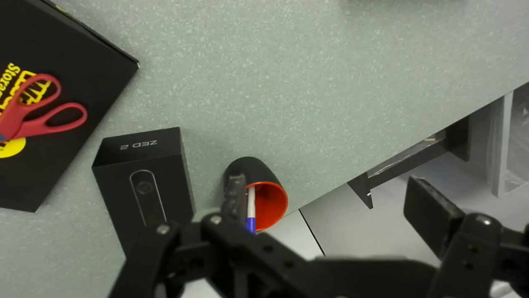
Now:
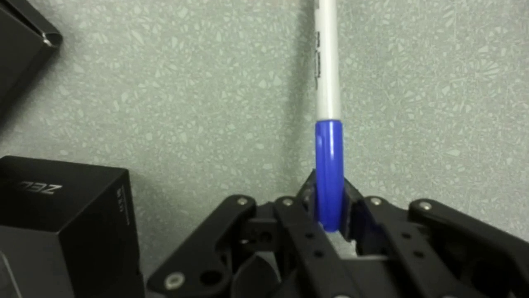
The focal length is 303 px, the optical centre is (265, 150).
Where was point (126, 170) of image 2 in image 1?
[178, 128]
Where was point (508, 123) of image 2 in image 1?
[348, 61]
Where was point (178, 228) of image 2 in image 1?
[210, 154]
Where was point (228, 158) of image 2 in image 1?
[232, 106]
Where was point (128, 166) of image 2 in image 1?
[179, 125]
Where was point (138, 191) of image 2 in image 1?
[185, 138]
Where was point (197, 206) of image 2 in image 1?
[219, 138]
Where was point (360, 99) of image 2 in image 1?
[288, 63]
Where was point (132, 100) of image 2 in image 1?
[179, 87]
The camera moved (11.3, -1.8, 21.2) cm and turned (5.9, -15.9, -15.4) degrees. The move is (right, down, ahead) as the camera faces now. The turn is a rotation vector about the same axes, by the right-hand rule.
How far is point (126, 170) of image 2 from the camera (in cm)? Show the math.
In image 1: (178, 128)
Lens distortion: small
Corrected for the turn = (178, 128) rotated by (-5.9, 15.9, 15.4) degrees = (268, 149)
Shift in x = 268 - 126 = 142 px
Pixels from centre = 268 - 265 = 3 px
Depth = (focal length * move right - pixels from centre * move ahead) / shift = (303 * 11.3 - 3 * 21.2) / 142 = (3423.9 - 63.6) / 142 = 3360.3 / 142 = 23.7 cm
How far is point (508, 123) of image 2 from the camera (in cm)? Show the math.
In image 1: (348, 61)
Lens distortion: small
Corrected for the turn = (348, 61) rotated by (-5.9, 15.9, 15.4) degrees = (465, 124)
Shift in x = 465 - 508 = -43 px
Pixels from centre = 465 - 265 = 200 px
Depth = (focal length * move right - pixels from centre * move ahead) / shift = (303 * 11.3 - 200 * 21.2) / (-43) = (3423.9 - 4240) / (-43) = -816.1 / (-43) = 19.0 cm
